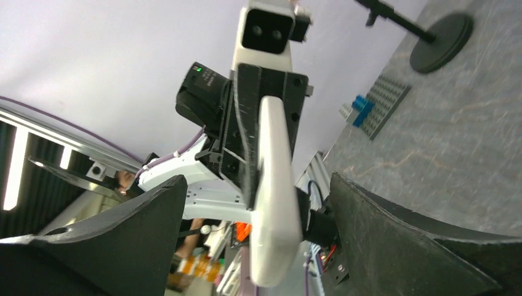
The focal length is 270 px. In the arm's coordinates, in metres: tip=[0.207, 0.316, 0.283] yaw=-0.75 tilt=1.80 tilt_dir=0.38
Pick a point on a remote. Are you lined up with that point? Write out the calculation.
Remote: at (273, 203)
Where the gripper would land, going straight down: (264, 182)
Offset right in the image ≈ 0.001 m
Offset up in the image ≈ -0.018 m
Image right, in the arm's axes = (cos(yaw), sin(yaw)) = (cos(-0.75), sin(-0.75)) = (0.732, -0.682)
Image up, in the arm's axes = (-sin(yaw), cos(yaw)) = (0.682, 0.732)
Move = offset right × image right + offset up × image up = 0.001 × (0.732, -0.682) + (-0.018) × (0.682, 0.732) = (-0.012, -0.014) m
Target = tip + move = (0.207, 0.316) + (-0.012, -0.014) = (0.195, 0.302) m
Distance to move = √((-0.012)² + (-0.014)²) = 0.018 m
Lined up (within 0.02 m)? 0.018 < 0.02, so yes
